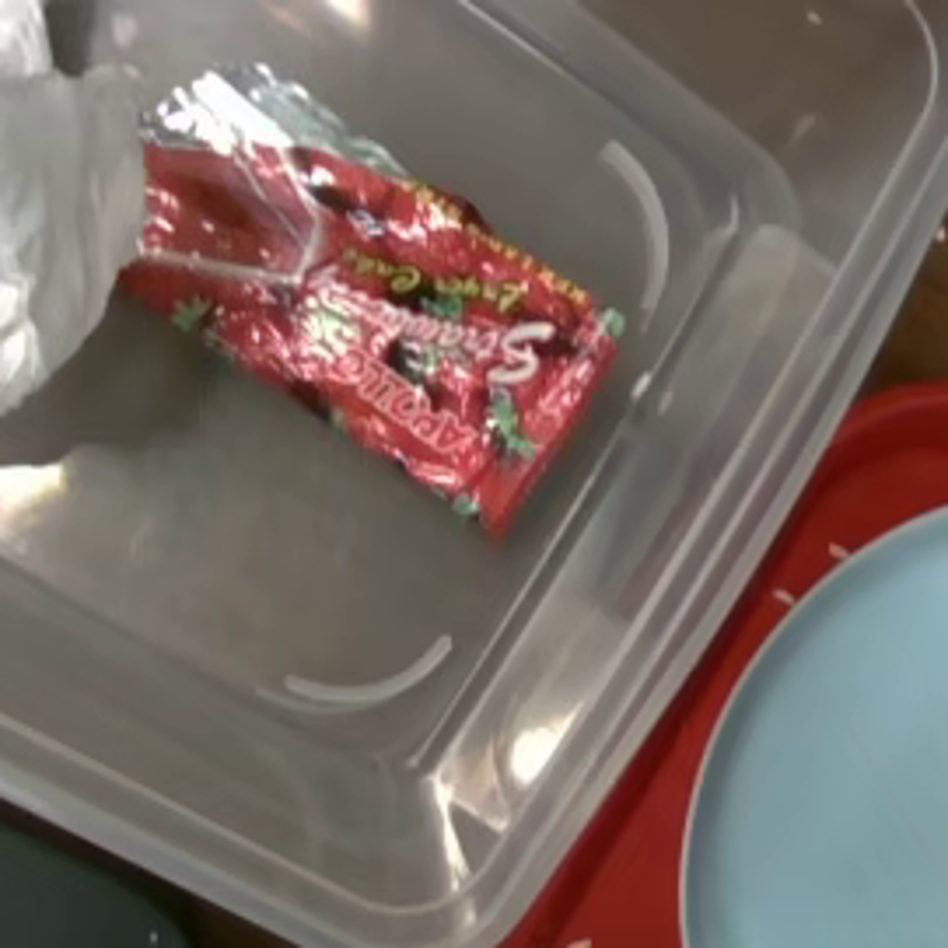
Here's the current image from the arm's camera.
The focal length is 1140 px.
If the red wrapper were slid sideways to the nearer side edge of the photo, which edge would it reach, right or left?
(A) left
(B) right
A
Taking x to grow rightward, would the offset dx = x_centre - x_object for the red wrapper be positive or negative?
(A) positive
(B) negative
A
